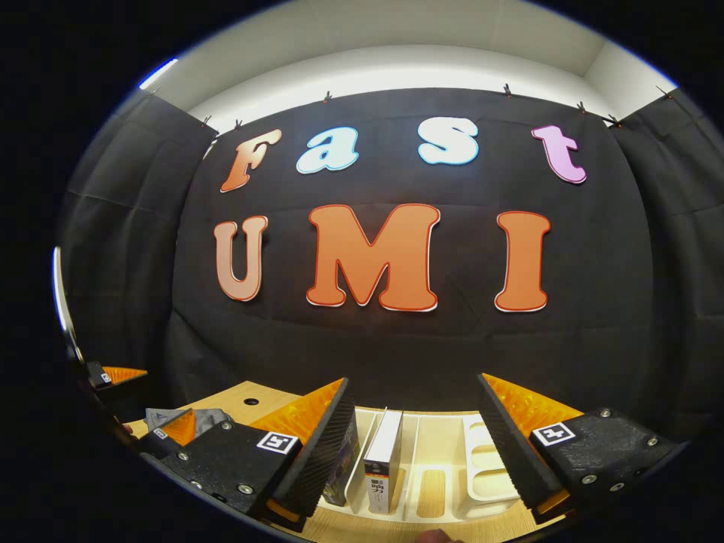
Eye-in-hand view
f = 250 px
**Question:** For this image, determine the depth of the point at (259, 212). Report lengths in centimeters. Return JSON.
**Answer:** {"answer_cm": 74.9}

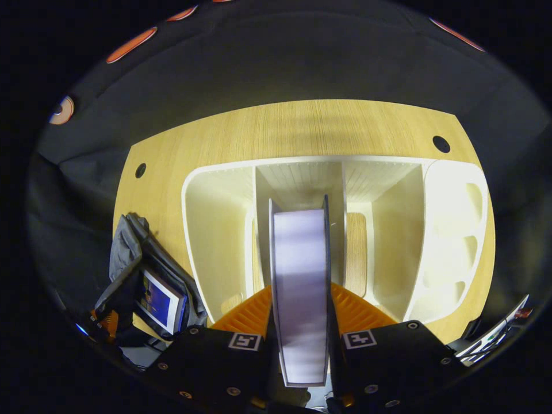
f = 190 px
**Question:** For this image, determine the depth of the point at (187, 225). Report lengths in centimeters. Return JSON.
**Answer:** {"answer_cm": 18.5}

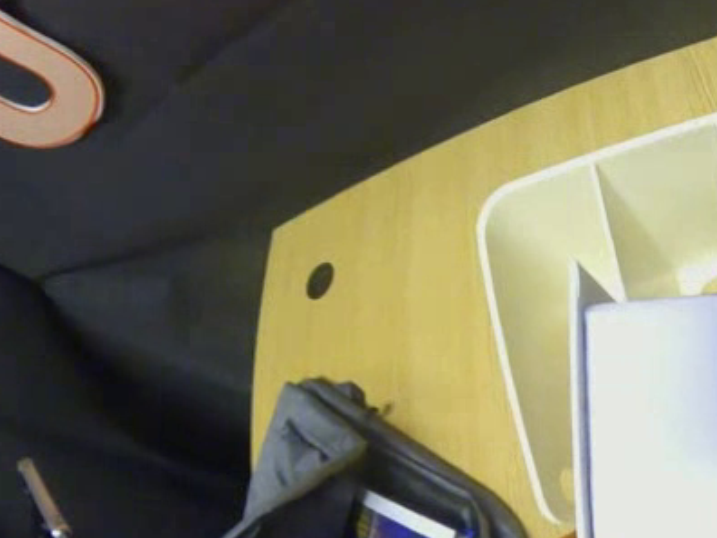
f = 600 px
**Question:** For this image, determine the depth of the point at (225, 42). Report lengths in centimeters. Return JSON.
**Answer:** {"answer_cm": 56.2}

